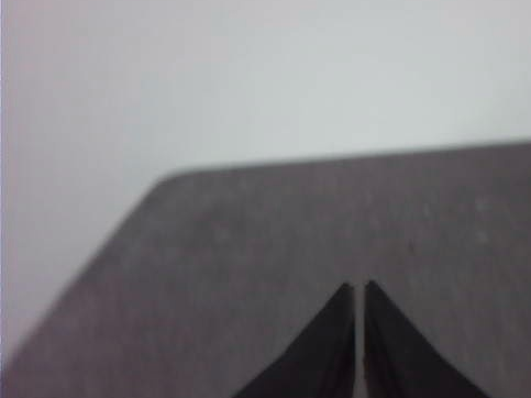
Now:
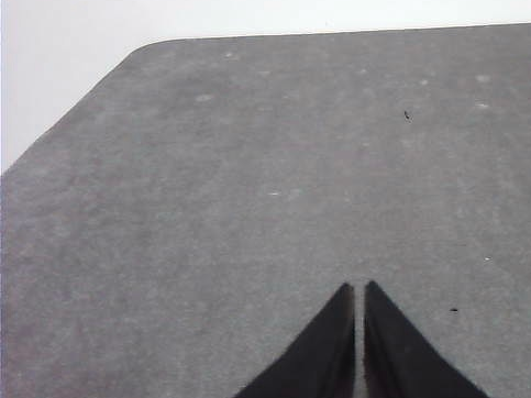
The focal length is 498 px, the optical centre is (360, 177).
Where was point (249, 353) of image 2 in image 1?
out of view
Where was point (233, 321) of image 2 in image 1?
out of view
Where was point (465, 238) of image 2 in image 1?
hidden
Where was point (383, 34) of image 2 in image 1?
[386, 158]
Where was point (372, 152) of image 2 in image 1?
hidden
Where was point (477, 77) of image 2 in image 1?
[476, 204]
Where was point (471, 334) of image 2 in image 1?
out of view
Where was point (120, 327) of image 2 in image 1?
out of view
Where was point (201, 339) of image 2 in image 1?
out of view
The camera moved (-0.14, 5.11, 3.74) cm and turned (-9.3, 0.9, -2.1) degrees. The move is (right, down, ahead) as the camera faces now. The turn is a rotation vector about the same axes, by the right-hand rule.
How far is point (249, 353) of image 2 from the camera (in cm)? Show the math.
Match in image 1: out of view, so can't triangulate
Depth ~ 25.3 cm
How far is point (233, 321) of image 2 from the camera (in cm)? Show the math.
Match in image 1: out of view, so can't triangulate
Depth ~ 27.1 cm
